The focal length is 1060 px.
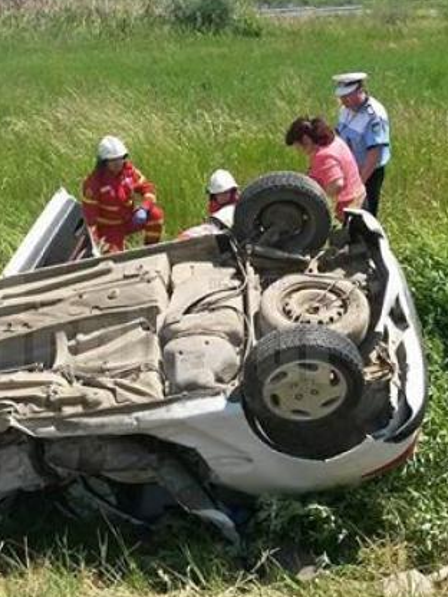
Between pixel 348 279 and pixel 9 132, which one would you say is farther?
pixel 9 132

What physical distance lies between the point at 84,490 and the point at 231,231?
5.64 ft

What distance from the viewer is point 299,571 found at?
15.8 ft

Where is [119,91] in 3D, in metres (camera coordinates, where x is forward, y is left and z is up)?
(15.25, 1.51, 2.99)

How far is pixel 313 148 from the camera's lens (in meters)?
7.35

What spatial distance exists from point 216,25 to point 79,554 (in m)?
29.4

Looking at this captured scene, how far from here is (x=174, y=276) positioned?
19.3 feet

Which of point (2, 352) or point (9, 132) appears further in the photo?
point (9, 132)

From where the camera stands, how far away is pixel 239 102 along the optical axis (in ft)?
48.9

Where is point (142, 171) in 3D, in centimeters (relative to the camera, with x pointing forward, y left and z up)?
(1016, 78, 122)

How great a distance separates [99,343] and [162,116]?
764 centimetres

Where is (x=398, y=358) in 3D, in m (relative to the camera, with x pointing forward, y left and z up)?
(5.16, -0.83, -0.29)

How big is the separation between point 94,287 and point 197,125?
658 cm

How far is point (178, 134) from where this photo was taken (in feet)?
38.0

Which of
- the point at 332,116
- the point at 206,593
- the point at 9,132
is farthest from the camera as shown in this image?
the point at 332,116

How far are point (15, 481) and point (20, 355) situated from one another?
667 mm

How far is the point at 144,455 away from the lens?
4919mm

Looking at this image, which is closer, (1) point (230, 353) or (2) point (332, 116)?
(1) point (230, 353)

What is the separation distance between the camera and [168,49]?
26321 mm

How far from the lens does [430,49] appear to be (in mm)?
26355

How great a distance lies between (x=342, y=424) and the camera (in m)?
4.76

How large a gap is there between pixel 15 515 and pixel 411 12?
115ft

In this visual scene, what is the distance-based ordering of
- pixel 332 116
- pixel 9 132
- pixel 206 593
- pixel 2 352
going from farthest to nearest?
pixel 332 116 > pixel 9 132 > pixel 2 352 > pixel 206 593
